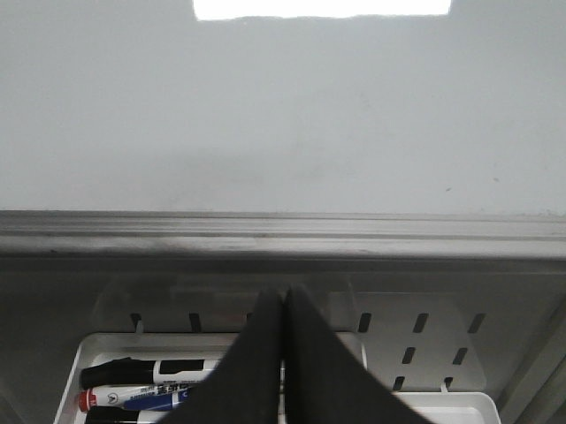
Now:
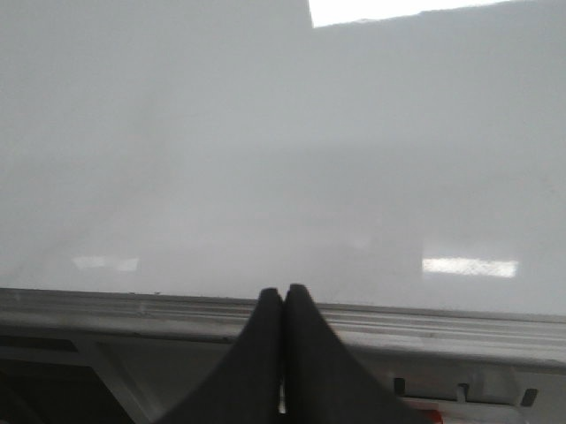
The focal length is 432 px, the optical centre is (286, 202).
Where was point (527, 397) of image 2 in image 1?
[364, 322]
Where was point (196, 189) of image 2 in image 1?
[22, 93]
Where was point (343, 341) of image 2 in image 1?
[181, 246]
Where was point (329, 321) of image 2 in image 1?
[167, 228]
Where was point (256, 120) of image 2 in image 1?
[93, 23]
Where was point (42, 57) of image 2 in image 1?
out of view
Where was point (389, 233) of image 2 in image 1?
[228, 142]
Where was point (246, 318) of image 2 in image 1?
[77, 230]
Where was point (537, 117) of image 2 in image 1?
[356, 37]
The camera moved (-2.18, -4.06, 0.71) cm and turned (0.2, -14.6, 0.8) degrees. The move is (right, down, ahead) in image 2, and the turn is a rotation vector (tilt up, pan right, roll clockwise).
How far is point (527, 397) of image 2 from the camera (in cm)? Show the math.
In image 1: (364, 322)
Lens distortion: small
With the camera's turn undone = (364, 322) rotated by (-0.2, 14.6, -0.8) degrees = (488, 332)
Shift in y = 332 - 397 = -65 px
Pixels from centre = 332 - 202 = 130 px
Depth = (focal length * move down - pixels from centre * move ahead) / shift = (432 * (-4.06) - 130 * 0.71) / (-65) = (-1753.92 - 92.3) / (-65) = -1846.22 / (-65) = 28.4 cm
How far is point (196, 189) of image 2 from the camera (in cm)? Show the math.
In image 1: (22, 93)
Lens distortion: small
With the camera's turn undone = (22, 93) rotated by (-0.2, 14.6, -0.8) degrees = (154, 109)
Shift in y = 109 - 189 = -80 px
Pixels from centre = 109 - 202 = -93 px
Depth = (focal length * move down - pixels from centre * move ahead) / shift = (432 * (-4.06) - (-93) * 0.71) / (-80) = (-1753.92 - (-66.03)) / (-80) = -1687.89 / (-80) = 21.1 cm
